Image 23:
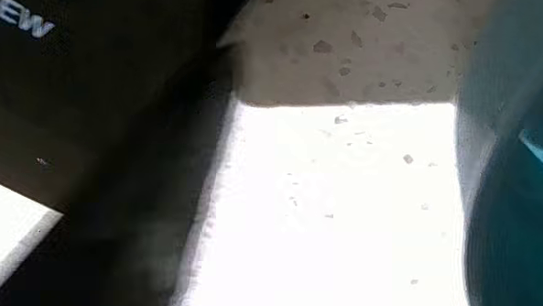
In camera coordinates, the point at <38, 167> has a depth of 6.1 inches.
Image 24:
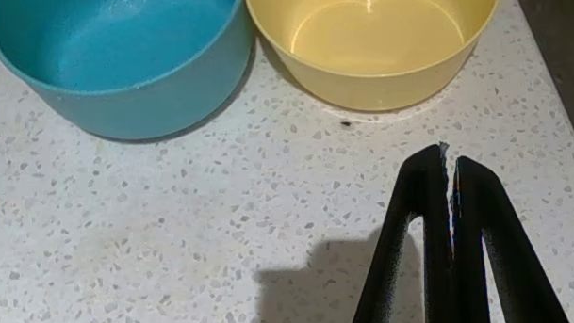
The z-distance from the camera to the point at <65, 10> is 13.7 inches.
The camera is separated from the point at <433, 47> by 12.6 inches.
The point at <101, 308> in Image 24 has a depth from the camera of 11.2 inches.
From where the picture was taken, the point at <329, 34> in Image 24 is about 13.2 inches away.
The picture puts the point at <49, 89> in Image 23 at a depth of 5.6 inches.
